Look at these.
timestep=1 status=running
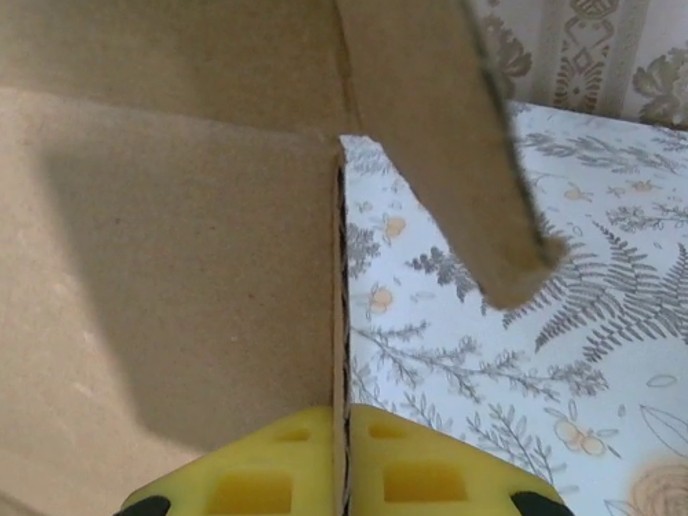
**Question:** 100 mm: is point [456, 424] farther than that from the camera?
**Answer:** yes

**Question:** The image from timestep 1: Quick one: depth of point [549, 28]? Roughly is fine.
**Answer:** 387 mm

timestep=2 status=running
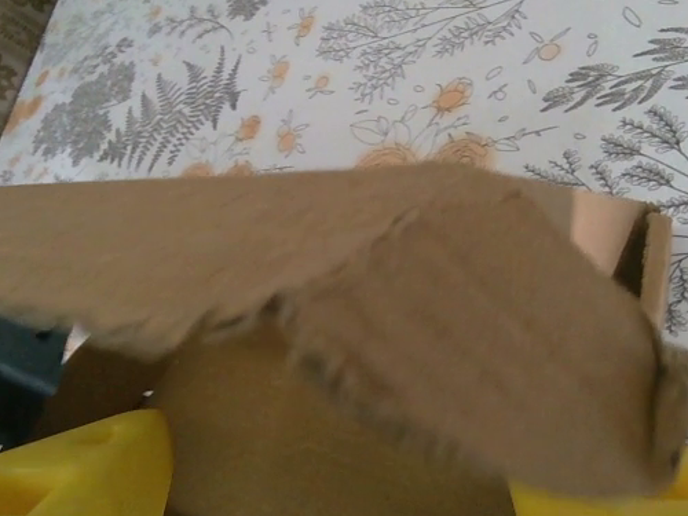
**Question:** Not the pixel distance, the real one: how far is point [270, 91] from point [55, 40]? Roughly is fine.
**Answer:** 401 mm

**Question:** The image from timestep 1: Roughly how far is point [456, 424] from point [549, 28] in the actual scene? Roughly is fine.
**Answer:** 305 mm

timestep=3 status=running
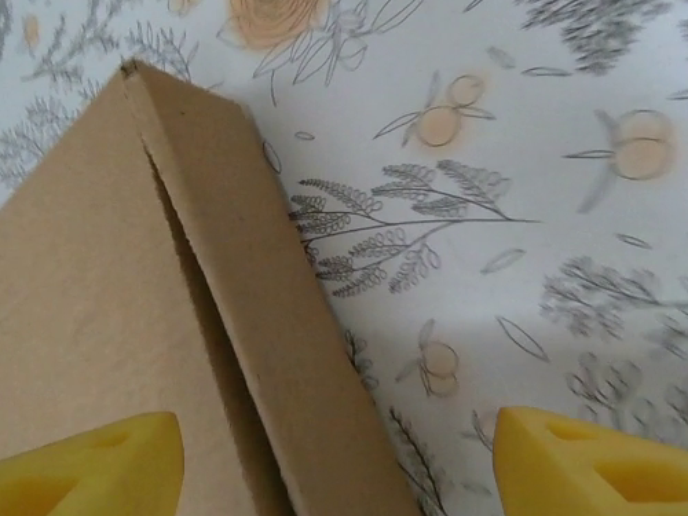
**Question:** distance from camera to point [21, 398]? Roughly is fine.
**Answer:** 166 mm

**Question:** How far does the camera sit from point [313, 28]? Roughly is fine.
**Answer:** 161 mm

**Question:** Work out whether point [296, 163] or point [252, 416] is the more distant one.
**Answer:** point [296, 163]

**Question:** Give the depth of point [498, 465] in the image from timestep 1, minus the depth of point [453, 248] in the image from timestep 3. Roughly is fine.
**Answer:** -66 mm

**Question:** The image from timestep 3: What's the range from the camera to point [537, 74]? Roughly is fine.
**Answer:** 126 mm

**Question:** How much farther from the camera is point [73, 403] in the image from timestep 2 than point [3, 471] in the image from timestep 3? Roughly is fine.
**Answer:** 120 mm

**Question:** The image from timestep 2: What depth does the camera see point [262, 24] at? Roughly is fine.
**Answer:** 376 mm

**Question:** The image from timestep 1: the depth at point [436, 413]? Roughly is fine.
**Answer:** 231 mm

